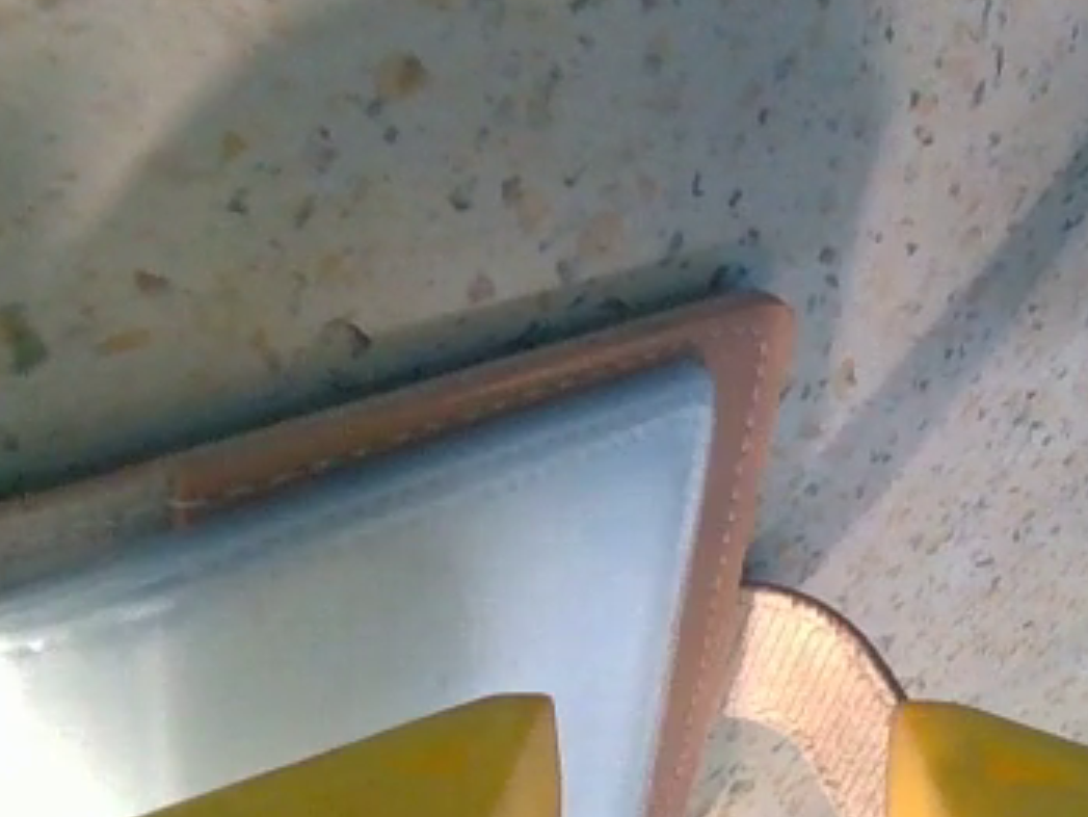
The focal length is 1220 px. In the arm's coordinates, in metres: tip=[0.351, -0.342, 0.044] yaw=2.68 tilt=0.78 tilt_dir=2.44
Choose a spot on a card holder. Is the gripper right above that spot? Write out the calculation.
Card holder: at (425, 600)
Where the gripper would land: (555, 608)
Gap right in the picture: about -0.012 m
Gap up in the picture: about 0.011 m
Picture right, in the arm's axes = (cos(yaw), sin(yaw)) = (cos(2.68), sin(2.68)) = (-0.895, 0.445)
Picture up, in the arm's axes = (-sin(yaw), cos(yaw)) = (-0.445, -0.895)
Move = gap right * picture right + gap up * picture up = -0.012 * (-0.895, 0.445) + 0.011 * (-0.445, -0.895) = (0.006, -0.015) m
New position = tip + move = (0.351, -0.342) + (0.006, -0.015) = (0.357, -0.357) m
Distance to move = sqrt(0.006^2 + (-0.015)^2) = 0.016 m
Lined up (within 0.02 m)? 0.016 < 0.02, so yes
